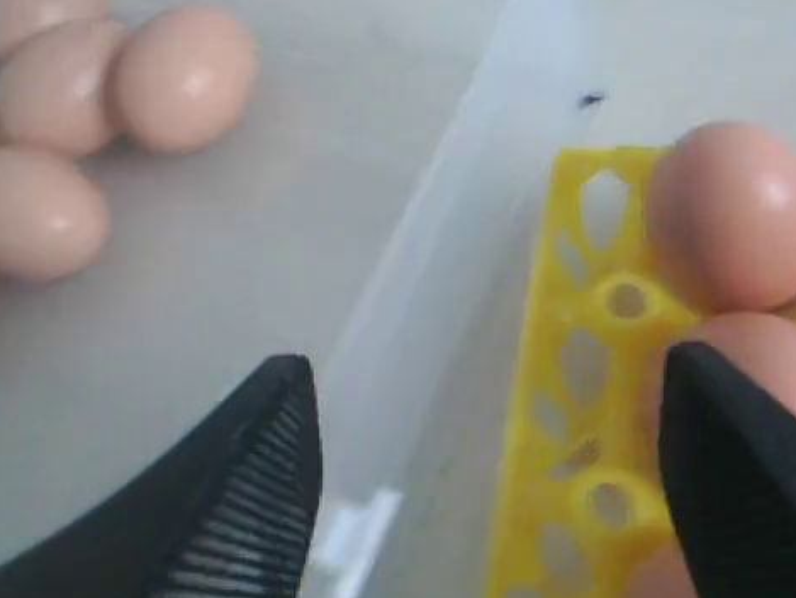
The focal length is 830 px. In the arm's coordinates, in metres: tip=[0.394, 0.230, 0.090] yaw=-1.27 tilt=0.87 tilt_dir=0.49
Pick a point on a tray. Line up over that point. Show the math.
Tray: at (557, 362)
Spot straight below the gripper: (548, 492)
Offset right in the picture ≈ 0.004 m
Offset up in the picture ≈ 0.029 m
Picture right, in the arm's axes = (cos(yaw), sin(yaw)) = (cos(-1.27), sin(-1.27)) = (0.296, -0.955)
Picture up, in the arm's axes = (-sin(yaw), cos(yaw)) = (0.955, 0.296)
Move = offset right × picture right + offset up × picture up = 0.004 × (0.296, -0.955) + 0.029 × (0.955, 0.296) = (0.029, 0.005) m
New position = tip + move = (0.394, 0.230) + (0.029, 0.005) = (0.423, 0.235) m
Distance to move = √(0.029² + 0.005²) = 0.029 m
Lined up before moving (within 0.02 m)? 0.029 ≥ 0.02, so no
